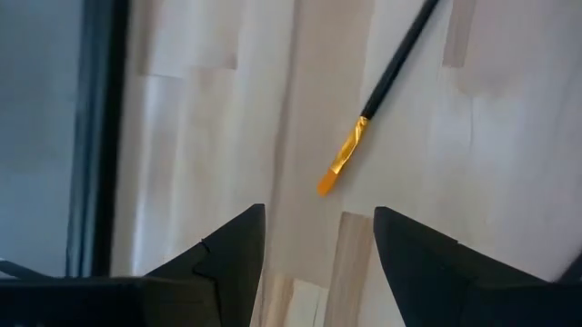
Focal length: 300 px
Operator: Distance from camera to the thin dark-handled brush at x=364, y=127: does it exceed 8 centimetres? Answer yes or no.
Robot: yes
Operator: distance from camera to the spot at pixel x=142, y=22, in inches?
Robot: 8.9
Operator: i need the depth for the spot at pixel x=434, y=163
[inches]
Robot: 6.8
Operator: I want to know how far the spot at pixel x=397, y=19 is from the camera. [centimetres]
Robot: 17.5
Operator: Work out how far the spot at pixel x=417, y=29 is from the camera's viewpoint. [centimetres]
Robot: 17.0
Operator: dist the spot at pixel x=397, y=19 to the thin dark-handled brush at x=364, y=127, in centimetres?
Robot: 6.7
